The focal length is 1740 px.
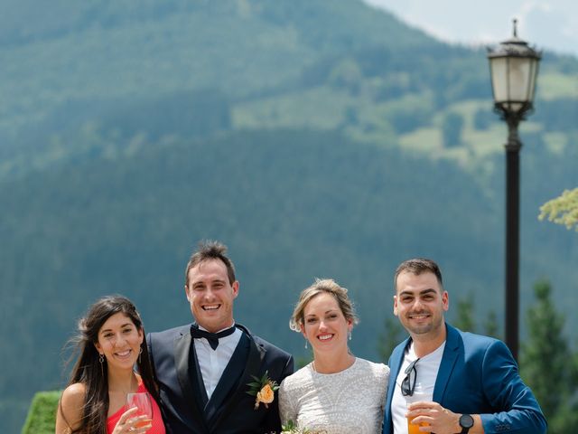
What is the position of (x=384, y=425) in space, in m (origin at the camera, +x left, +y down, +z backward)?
(-0.47, 1.02, -8.52)

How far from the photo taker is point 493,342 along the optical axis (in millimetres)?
8312

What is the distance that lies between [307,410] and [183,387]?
779 mm

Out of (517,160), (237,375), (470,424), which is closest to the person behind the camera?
(470,424)

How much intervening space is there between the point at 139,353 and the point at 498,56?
7.25m

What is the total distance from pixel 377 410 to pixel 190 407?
1080mm

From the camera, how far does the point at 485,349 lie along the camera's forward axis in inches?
327

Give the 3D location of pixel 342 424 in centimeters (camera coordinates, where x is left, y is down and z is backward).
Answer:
(-27, 104, -871)

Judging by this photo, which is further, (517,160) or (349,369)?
(517,160)

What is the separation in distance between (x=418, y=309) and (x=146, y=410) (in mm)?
1488

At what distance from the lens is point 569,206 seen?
15480 mm

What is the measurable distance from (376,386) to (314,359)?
40 cm

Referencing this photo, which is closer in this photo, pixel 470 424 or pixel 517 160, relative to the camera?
pixel 470 424

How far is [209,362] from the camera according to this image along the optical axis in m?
9.58

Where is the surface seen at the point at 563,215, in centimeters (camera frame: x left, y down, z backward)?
(-244, -1, -1545)

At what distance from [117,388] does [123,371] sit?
0.31 feet

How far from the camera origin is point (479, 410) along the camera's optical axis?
8272 millimetres

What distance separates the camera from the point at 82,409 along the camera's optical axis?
880 cm

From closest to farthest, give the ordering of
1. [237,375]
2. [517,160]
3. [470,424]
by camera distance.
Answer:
[470,424] < [237,375] < [517,160]

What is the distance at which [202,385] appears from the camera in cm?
944

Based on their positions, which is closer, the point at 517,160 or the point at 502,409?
the point at 502,409

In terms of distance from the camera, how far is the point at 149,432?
8864 millimetres

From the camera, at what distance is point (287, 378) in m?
9.22
